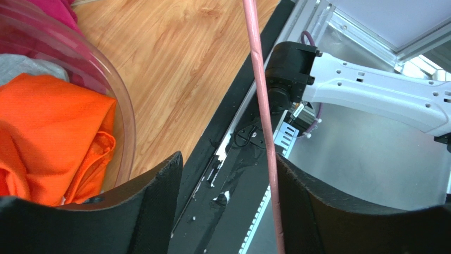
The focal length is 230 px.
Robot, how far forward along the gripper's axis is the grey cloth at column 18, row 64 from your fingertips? Approx. 19.9cm
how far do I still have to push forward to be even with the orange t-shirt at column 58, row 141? Approx. 8.7cm
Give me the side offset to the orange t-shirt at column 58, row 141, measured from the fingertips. Left 21.3cm
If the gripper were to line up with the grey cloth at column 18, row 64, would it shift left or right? Left
